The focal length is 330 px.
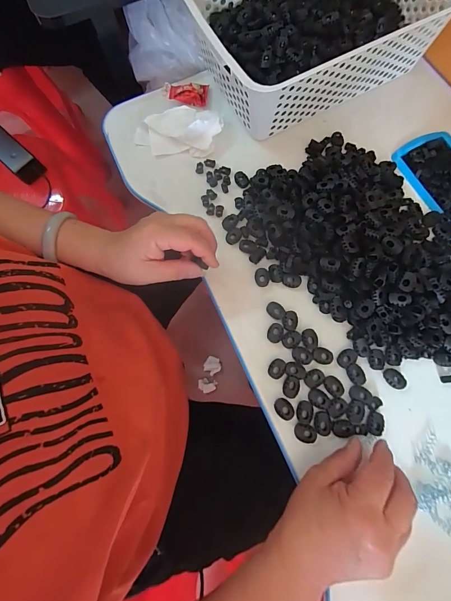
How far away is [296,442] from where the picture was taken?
14.52 inches

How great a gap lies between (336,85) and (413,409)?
1.265ft

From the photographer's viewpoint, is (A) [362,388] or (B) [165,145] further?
(B) [165,145]

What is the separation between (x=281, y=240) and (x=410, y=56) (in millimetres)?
320

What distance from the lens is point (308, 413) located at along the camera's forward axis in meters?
0.369

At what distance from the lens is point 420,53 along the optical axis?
0.394 metres

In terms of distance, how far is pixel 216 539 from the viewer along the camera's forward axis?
45.6 cm

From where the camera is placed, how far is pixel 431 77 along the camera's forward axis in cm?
42.5

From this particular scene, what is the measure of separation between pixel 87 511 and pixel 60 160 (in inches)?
28.61

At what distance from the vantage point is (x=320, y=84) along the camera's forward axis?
13.83 inches

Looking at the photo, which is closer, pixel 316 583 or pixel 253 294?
pixel 316 583

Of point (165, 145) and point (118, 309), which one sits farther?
point (165, 145)

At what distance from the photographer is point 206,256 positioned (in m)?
0.331

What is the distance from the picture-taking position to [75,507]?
0.820ft

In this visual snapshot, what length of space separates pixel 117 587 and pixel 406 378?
0.361 m

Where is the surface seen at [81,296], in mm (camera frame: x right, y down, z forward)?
(-147, -11, 340)

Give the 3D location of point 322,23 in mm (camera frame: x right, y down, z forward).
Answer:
(127, -363, 365)

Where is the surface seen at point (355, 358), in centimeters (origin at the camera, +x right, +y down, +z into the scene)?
(14.1, 5.5, 37.4)

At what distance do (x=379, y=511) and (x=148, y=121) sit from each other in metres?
0.491

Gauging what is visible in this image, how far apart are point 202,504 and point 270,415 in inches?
6.86

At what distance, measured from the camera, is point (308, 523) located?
0.315m
